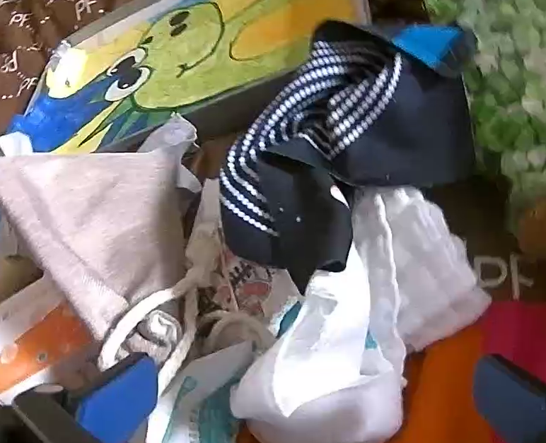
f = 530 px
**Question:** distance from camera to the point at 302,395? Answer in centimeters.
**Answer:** Its depth is about 16.5 cm.

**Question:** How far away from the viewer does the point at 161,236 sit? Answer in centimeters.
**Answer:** 25.9 cm, roughly.

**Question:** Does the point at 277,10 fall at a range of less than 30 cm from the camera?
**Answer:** no

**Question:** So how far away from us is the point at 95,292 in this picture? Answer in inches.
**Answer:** Its depth is about 8.7 in.

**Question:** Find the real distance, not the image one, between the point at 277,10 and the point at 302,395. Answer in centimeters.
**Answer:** They're about 39.7 cm apart.

